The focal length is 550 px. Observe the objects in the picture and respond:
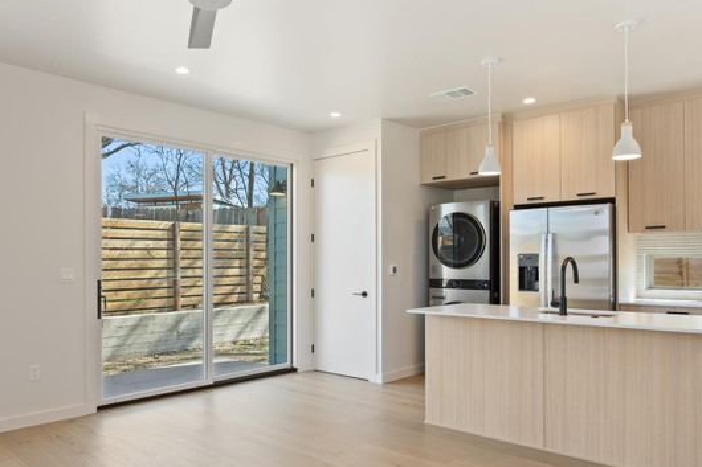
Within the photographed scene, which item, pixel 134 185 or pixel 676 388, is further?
pixel 134 185

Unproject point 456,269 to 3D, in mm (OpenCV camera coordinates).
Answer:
(1054, 379, 5794)

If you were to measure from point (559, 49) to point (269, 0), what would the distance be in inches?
80.6

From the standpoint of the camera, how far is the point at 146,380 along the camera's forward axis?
15.5 ft

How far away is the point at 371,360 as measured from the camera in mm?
5568

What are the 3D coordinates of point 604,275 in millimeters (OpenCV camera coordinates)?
(2125, 373, 4917)

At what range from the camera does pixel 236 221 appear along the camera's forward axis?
545 cm

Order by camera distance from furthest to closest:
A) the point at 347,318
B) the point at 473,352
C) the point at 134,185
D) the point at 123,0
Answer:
the point at 347,318, the point at 134,185, the point at 473,352, the point at 123,0

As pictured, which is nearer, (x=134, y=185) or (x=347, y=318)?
(x=134, y=185)

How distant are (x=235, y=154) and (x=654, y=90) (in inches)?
146

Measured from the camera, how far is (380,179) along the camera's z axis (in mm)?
5615

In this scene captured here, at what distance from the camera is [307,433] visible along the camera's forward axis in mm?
3785

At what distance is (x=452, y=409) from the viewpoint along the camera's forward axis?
397 cm

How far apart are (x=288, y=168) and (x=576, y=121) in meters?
2.83

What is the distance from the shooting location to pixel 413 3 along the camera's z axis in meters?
3.15

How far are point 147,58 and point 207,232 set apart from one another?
1784 mm

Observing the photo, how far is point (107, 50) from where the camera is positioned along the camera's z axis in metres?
3.65

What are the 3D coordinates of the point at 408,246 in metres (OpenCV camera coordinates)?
(0.58, 0.15, 5.91)

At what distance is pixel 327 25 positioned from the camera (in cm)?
339

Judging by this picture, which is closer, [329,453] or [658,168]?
[329,453]

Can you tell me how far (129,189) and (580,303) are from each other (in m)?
4.06

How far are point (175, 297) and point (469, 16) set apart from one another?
10.8 feet

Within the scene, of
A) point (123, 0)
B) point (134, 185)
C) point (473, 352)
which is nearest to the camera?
point (123, 0)
